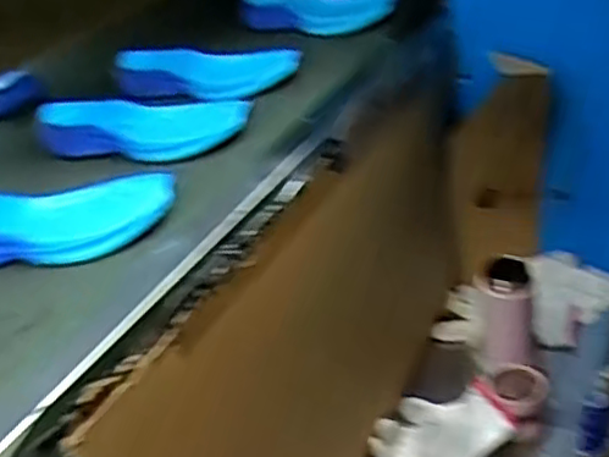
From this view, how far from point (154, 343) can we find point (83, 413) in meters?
0.077

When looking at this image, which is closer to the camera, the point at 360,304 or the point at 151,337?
the point at 151,337

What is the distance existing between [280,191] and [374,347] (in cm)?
42.2

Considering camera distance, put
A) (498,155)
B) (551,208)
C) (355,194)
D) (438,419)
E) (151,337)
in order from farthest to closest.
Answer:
(551,208) > (498,155) > (438,419) > (355,194) > (151,337)

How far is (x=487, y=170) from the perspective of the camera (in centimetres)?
108.3

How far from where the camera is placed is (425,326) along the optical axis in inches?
44.35

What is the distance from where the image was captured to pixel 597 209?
119.4cm

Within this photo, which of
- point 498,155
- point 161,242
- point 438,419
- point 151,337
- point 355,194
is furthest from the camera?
point 498,155

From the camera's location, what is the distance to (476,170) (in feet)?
3.520

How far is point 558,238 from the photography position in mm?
1232

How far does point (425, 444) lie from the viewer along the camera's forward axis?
0.939 meters

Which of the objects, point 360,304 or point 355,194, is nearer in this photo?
point 355,194

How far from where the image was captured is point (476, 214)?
1.141 m

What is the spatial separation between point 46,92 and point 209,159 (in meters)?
0.340

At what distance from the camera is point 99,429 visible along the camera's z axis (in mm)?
505

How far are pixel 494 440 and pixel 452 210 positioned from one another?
1.153 ft

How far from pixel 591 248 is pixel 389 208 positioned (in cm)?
47.9

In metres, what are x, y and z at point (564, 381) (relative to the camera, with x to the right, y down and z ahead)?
(0.343, 0.202, 1.014)

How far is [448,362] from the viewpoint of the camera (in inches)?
43.09

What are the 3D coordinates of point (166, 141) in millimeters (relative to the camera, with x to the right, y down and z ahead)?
(-142, -90, 767)

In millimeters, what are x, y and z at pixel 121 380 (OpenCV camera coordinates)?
(-127, 106, 518)

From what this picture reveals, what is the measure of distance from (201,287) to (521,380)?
20.26 inches

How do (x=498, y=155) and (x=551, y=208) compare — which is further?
(x=551, y=208)
